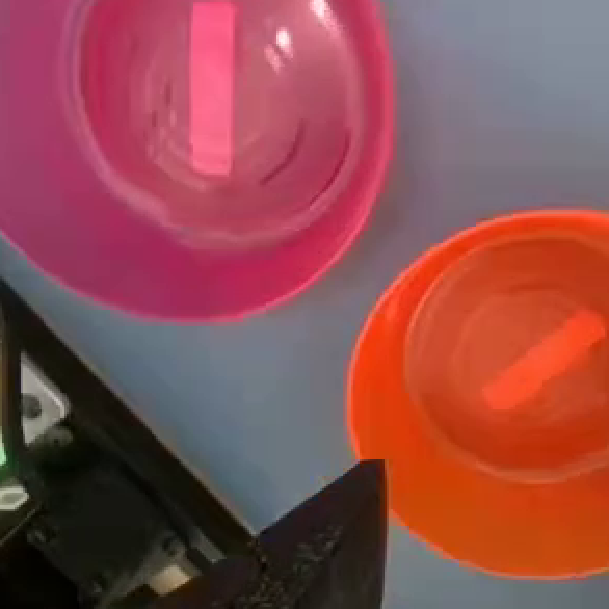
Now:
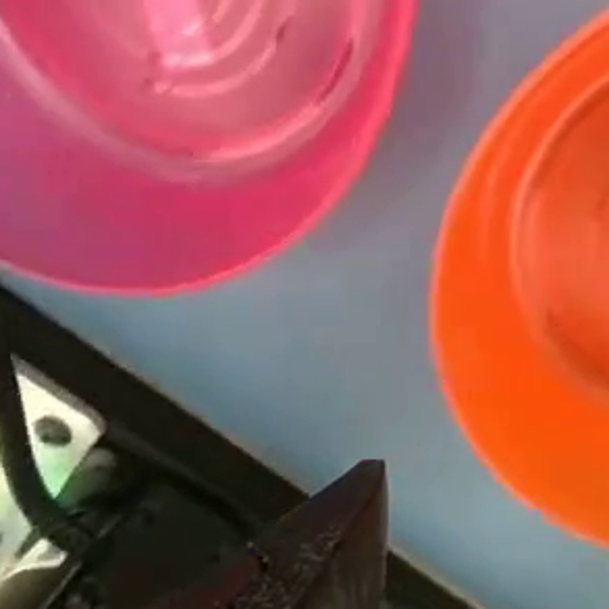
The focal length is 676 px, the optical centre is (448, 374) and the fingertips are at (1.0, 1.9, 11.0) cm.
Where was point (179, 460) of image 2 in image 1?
[123, 449]
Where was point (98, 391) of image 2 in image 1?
[72, 383]
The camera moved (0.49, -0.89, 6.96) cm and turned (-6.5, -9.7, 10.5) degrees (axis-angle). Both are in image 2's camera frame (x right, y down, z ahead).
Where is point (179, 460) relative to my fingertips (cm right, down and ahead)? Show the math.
Same point in image 1: (123, 449)
Lens distortion: small
Corrected for the turn = (123, 449) rotated by (6.5, 9.7, -10.5) degrees = (267, 414)
Shift in x = 267 - 179 = 88 px
Pixels from centre = 267 - 448 = -181 px
Depth = (focal length × move right - pixels from centre × move ahead) / shift = (676 × 0.49 - (-181) × 6.96) / 88 = (331.24 - (-1259.76)) / 88 = 1591 / 88 = 18.1 cm
Right of the camera = (x - centre x) × depth / focal length = (179 - 448) × 18.1 / 676 = -7.2 cm
Down from the camera = (y - centre y) × depth / focal length = (460 - 374) × 18.1 / 676 = 2.3 cm
From the fingertips = (right, down, depth) - fingertips = (-7.2, 2.3, 18.1) - (1.0, 1.9, 11.0) = (-8.2, 0.4, 7.1) cm
Would the fingertips close on that exact spot? no
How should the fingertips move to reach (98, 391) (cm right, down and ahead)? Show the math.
Same point in image 1: (72, 383)
Lens distortion: small
Corrected for the turn = (72, 383) rotated by (6.5, 9.7, -10.5) degrees = (210, 362)
Shift in x = 210 - 98 = 112 px
Pixels from centre = 210 - 448 = -238 px
Depth = (focal length × move right - pixels from centre × move ahead) / shift = (676 × 0.49 - (-238) × 6.96) / 112 = (331.24 - (-1656.48)) / 112 = 1987.72 / 112 = 17.7 cm
Right of the camera = (x - centre x) × depth / focal length = (98 - 448) × 17.7 / 676 = -9.2 cm
Down from the camera = (y - centre y) × depth / focal length = (391 - 374) × 17.7 / 676 = 0.4 cm
From the fingertips = (right, down, depth) - fingertips = (-9.2, 0.4, 17.7) - (1.0, 1.9, 11.0) = (-10.2, -1.5, 6.7) cm
Would the fingertips close on that exact spot? no
